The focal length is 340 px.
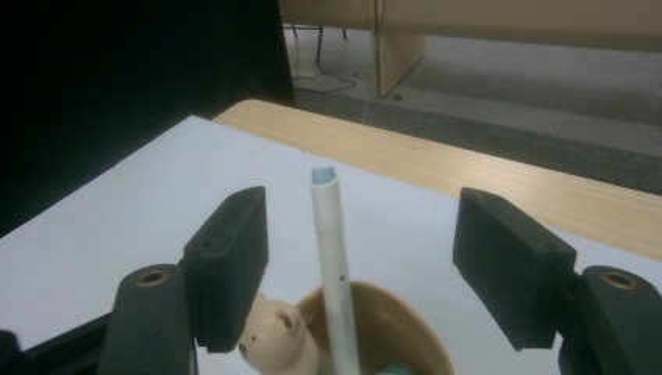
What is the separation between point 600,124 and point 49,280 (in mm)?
1783

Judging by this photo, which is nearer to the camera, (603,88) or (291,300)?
(291,300)

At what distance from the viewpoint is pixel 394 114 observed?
1.62m

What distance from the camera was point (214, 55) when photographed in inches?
44.54

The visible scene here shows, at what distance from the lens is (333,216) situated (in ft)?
0.46

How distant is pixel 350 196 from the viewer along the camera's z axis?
0.32 m

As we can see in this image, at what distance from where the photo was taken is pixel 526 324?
0.07 m

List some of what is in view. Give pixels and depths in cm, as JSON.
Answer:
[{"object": "white pen", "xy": [336, 266], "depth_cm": 13.6}]

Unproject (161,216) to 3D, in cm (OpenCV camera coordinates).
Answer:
(-16.3, 2.7, 32.7)

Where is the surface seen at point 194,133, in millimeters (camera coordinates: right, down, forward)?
(-173, -71, 433)

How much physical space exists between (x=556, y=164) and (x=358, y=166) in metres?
1.21

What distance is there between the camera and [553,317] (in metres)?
0.07

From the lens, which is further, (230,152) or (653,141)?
(653,141)

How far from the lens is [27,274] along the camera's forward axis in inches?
11.51

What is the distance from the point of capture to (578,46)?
126.2 cm

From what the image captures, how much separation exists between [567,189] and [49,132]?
1.01m

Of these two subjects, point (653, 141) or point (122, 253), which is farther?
point (653, 141)

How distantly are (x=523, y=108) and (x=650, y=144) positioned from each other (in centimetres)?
46.4
